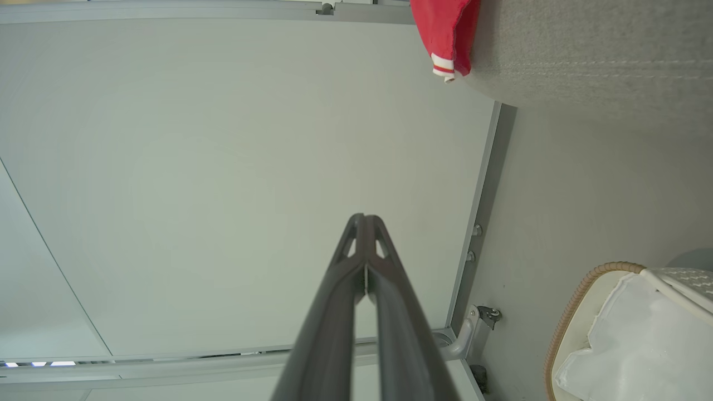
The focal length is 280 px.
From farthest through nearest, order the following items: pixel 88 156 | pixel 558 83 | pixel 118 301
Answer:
pixel 118 301
pixel 88 156
pixel 558 83

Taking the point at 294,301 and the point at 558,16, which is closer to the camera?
the point at 558,16

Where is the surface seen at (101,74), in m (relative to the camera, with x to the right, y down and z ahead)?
(-0.551, -0.320, 0.558)

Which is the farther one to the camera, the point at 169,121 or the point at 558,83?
the point at 169,121

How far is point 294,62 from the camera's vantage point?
0.593 metres

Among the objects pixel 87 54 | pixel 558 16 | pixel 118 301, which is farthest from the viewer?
pixel 118 301

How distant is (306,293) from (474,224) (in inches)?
22.31

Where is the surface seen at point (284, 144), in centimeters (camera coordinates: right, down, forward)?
(-17.9, -19.3, 67.1)

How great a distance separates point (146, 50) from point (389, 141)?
56.3 cm

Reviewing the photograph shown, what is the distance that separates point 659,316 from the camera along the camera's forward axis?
338mm

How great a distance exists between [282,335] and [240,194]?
53.0 centimetres

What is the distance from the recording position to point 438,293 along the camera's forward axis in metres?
0.933

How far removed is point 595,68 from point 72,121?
0.916 metres

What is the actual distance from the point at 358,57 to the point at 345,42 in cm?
4.0

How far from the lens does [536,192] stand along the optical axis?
68.5 centimetres

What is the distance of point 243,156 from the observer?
2.209ft

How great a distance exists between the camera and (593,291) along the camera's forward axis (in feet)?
1.185

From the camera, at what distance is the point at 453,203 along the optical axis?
77.9 cm

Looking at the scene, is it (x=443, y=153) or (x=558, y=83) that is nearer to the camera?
(x=558, y=83)

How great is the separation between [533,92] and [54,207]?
1035 mm

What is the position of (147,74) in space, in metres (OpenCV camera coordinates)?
(-0.455, -0.321, 0.571)

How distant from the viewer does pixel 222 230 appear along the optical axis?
2.470 feet

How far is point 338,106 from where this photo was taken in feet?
2.104
